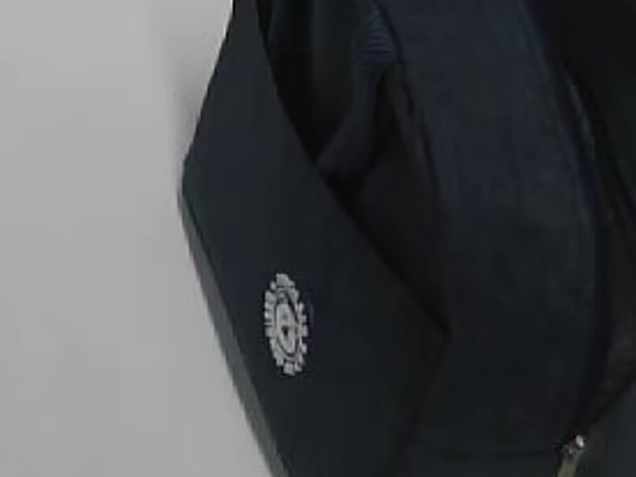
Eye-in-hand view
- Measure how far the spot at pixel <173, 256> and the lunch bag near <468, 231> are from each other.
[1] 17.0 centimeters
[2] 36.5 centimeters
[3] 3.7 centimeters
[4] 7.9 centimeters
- 1
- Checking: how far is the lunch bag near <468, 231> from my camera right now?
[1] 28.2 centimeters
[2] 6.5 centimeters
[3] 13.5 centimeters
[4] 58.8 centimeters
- 1
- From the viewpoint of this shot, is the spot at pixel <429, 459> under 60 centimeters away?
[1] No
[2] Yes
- 2
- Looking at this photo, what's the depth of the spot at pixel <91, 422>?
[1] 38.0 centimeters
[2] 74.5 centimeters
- 1
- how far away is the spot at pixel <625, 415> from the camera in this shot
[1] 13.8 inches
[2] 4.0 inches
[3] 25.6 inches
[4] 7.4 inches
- 1
